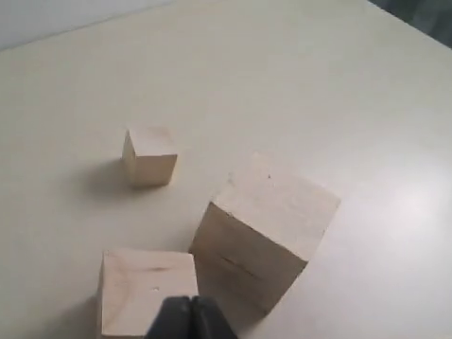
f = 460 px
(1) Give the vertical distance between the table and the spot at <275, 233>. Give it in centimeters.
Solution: approximately 7.5 cm
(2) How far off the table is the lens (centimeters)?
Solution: approximately 31.5 cm
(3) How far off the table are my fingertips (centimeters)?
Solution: approximately 20.6 cm
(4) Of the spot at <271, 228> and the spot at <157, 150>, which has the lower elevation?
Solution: the spot at <157, 150>
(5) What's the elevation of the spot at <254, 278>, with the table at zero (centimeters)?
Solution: approximately 3.1 cm
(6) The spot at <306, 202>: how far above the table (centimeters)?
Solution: approximately 7.5 cm
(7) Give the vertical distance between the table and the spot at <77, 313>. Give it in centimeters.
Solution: approximately 0.0 cm
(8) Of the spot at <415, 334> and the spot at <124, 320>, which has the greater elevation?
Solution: the spot at <124, 320>
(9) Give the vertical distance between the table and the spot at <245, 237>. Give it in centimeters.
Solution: approximately 6.4 cm
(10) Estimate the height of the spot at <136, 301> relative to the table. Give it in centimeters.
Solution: approximately 5.6 cm
